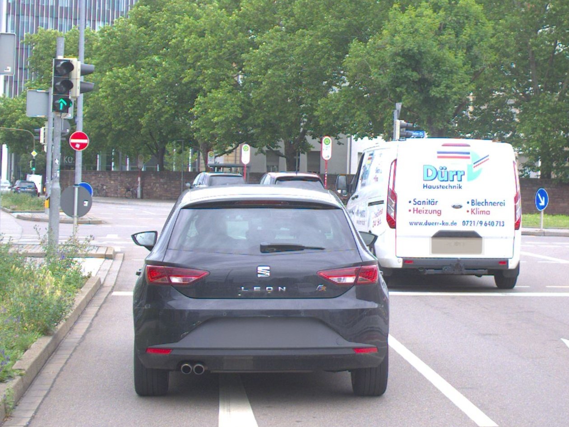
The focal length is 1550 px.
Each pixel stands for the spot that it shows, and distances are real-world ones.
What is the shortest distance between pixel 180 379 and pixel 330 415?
4.07ft

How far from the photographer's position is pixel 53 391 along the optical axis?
37.1 feet

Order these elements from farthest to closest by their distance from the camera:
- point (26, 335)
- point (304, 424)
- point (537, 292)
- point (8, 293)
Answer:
1. point (537, 292)
2. point (8, 293)
3. point (26, 335)
4. point (304, 424)

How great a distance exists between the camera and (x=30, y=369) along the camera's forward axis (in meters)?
11.6

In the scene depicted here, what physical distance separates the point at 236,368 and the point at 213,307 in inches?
15.9

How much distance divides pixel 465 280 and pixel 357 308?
993 cm

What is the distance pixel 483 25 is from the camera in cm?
7508

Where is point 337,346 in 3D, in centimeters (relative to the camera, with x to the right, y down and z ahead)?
(32, 81, 949)

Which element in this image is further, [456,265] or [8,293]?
[456,265]

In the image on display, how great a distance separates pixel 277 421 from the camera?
9.87 metres

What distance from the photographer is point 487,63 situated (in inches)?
2953

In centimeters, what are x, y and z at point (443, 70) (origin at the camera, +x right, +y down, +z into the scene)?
(751, -672, 7278)

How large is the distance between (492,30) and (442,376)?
213 ft

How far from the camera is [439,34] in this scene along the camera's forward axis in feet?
236

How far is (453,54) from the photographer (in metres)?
72.2

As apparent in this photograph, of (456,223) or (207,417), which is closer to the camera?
(207,417)

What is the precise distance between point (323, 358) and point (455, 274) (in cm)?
1013

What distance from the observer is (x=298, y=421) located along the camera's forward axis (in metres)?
9.96

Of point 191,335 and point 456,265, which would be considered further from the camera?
point 456,265

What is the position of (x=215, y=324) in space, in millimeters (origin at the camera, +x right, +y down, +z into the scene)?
(-425, 672, 9465)

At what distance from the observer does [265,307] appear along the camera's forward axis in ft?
30.3

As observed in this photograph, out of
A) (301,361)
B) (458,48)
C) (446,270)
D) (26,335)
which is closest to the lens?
(301,361)

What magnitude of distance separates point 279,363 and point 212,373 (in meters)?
0.42
